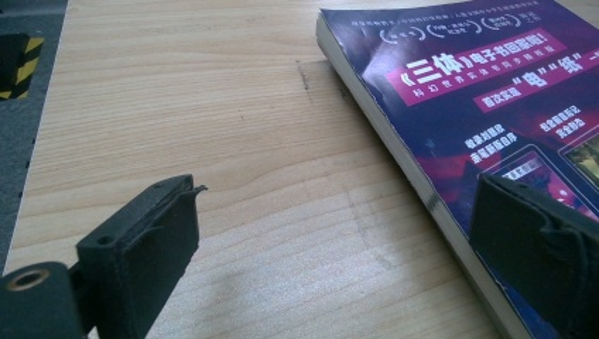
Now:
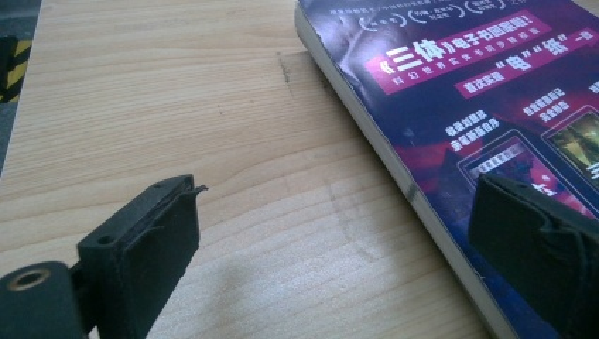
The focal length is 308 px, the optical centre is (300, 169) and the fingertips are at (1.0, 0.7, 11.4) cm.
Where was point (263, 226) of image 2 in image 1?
[283, 230]
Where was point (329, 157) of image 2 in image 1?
[348, 164]
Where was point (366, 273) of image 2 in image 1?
[384, 279]
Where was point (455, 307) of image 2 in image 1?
[472, 316]
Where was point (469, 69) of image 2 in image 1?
[487, 84]
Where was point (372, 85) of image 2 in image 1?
[393, 96]
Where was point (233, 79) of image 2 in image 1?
[254, 85]
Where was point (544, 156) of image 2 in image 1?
[561, 171]
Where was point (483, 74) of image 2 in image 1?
[501, 89]
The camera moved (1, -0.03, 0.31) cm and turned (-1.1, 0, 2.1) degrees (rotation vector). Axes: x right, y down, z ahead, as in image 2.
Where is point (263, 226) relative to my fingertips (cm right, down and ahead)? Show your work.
Match in image 1: (283, 230)
Lens distortion: small
Corrected for the turn = (283, 230) rotated by (1.1, 0, -2.1) degrees = (285, 224)
Shift in x = 285 - 263 = 22 px
Pixels from centre = 285 - 300 = -15 px
Depth = (focal length × move right - pixels from centre × move ahead) / shift = (308 × 1 - (-15) × 0.31) / 22 = (308 - (-4.65)) / 22 = 312.65 / 22 = 14.2 cm
Right of the camera = (x - centre x) × depth / focal length = (263 - 300) × 14.2 / 308 = -1.7 cm
Down from the camera = (y - centre y) × depth / focal length = (226 - 169) × 14.2 / 308 = 2.6 cm
From the fingertips = (right, down, depth) - fingertips = (-1.7, 2.6, 14.2) - (1.0, 0.7, 11.4) = (-2.7, 1.9, 2.8) cm
If I closed now, would that point be between the fingertips? no
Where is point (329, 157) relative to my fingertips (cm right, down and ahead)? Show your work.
Match in image 1: (348, 164)
Lens distortion: small
Corrected for the turn = (348, 164) rotated by (1.1, 0, -2.1) degrees = (348, 156)
Shift in x = 348 - 329 = 19 px
Pixels from centre = 348 - 300 = 48 px
Depth = (focal length × move right - pixels from centre × move ahead) / shift = (308 × 1 - 48 × 0.31) / 19 = (308 - 14.88) / 19 = 293.12 / 19 = 15.4 cm
Right of the camera = (x - centre x) × depth / focal length = (329 - 300) × 15.4 / 308 = 1.5 cm
Down from the camera = (y - centre y) × depth / focal length = (157 - 169) × 15.4 / 308 = -0.6 cm
From the fingertips = (right, down, depth) - fingertips = (1.5, -0.6, 15.4) - (1.0, 0.7, 11.4) = (0.5, -1.3, 4.0) cm
If I closed now, would that point be between the fingertips? no
